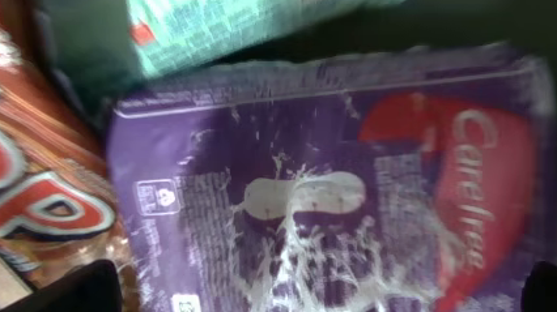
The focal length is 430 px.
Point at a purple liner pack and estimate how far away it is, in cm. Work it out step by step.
Pixel: (336, 182)
Endpoints: (124, 218), (556, 205)
Apparent size = sqrt((556 - 124)**2 + (218 - 205)**2) = 432 px
Physical size ~ 12.0 cm
Depth = focal length * physical size / apparent size = 430 * 12.0 / 432 = 11.9 cm
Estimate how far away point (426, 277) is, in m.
0.112
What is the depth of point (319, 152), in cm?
11.2
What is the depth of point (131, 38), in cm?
11.7
